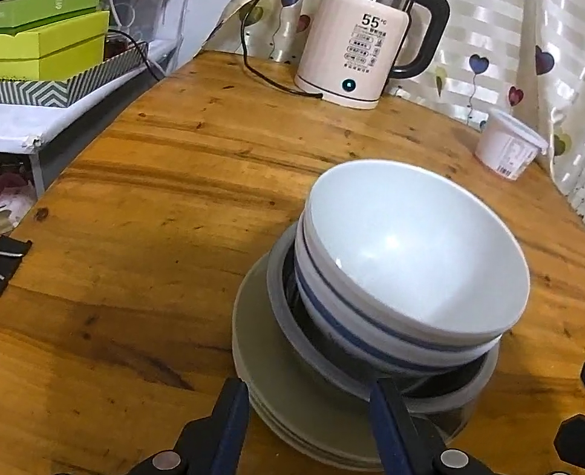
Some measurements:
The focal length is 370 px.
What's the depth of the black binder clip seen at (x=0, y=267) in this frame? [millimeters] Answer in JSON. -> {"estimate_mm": 200}
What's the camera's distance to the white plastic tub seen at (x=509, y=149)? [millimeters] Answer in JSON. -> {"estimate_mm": 511}
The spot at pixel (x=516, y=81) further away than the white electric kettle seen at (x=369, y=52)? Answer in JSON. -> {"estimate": true}
